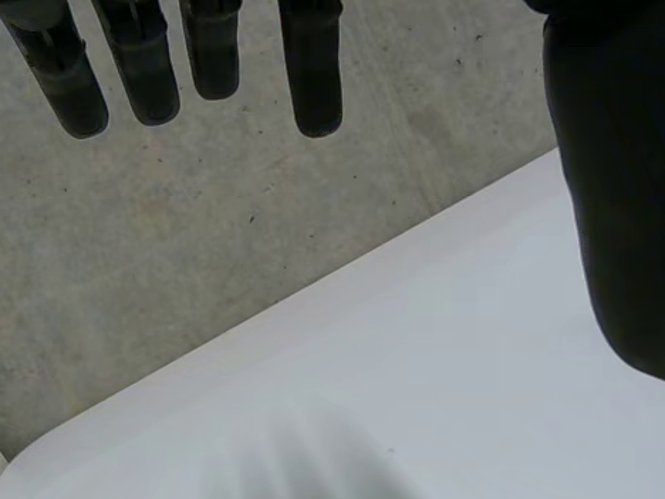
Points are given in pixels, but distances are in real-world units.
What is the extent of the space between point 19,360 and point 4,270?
0.097 meters

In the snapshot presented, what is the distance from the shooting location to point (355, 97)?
64.8 centimetres

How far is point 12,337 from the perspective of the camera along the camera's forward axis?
0.574m

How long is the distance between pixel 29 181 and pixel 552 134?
616 millimetres

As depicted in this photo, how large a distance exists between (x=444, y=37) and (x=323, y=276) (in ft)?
1.037

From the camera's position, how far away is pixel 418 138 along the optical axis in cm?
67.4

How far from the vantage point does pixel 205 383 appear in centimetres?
50.1

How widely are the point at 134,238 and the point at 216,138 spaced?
140 mm

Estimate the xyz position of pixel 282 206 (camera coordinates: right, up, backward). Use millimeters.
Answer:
(-58, 48, -637)

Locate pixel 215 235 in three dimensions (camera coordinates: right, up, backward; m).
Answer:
(-0.131, 0.016, -0.621)

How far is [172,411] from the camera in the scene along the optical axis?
47.3 cm

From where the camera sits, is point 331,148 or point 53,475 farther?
point 331,148

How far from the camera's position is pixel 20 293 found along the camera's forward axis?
1.878 feet

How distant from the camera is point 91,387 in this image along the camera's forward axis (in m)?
0.600

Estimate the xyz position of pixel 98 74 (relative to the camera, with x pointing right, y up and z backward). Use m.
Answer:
(-0.241, 0.180, -0.573)

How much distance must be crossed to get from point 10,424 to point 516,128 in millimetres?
679

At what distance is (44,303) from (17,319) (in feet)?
0.103

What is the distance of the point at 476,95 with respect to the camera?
68.8 centimetres

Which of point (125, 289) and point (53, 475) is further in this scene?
point (125, 289)

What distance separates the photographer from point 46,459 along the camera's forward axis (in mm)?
507

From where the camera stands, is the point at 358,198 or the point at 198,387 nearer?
the point at 198,387
